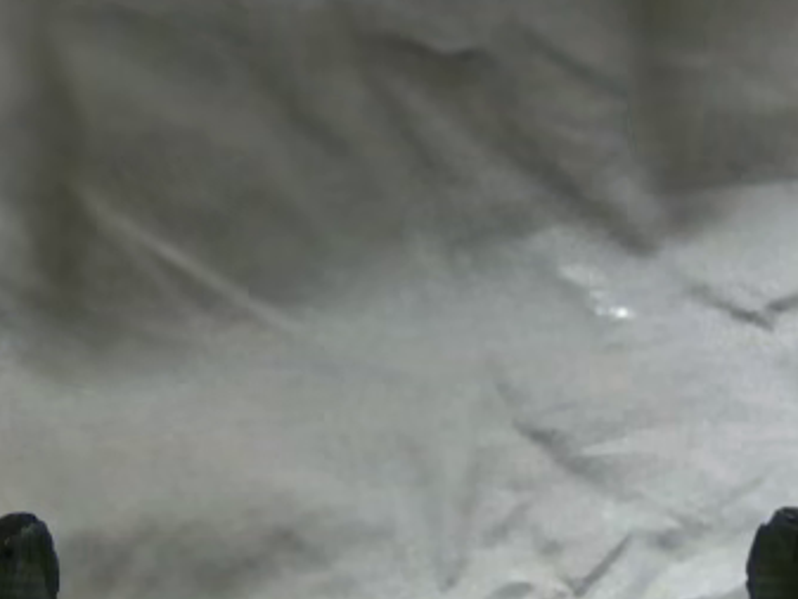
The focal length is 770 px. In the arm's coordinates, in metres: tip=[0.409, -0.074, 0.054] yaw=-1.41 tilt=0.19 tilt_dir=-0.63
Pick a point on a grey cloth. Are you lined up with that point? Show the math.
Grey cloth: at (391, 228)
Spot straight below the gripper: (361, 349)
Error right in the picture ≈ 0.006 m
Error up in the picture ≈ 0.025 m
Picture right, in the arm's axes = (cos(yaw), sin(yaw)) = (cos(-1.41), sin(-1.41)) = (0.160, -0.987)
Picture up, in the arm's axes = (-sin(yaw), cos(yaw)) = (0.987, 0.160)
Move = error right × picture right + error up × picture up = 0.006 × (0.160, -0.987) + 0.025 × (0.987, 0.160) = (0.026, -0.002) m
New position = tip + move = (0.409, -0.074) + (0.026, -0.002) = (0.435, -0.076) m
Distance to move = √(0.026² + (-0.002)²) = 0.026 m
Lined up (within 0.02 m)? 0.026 ≥ 0.02, so no
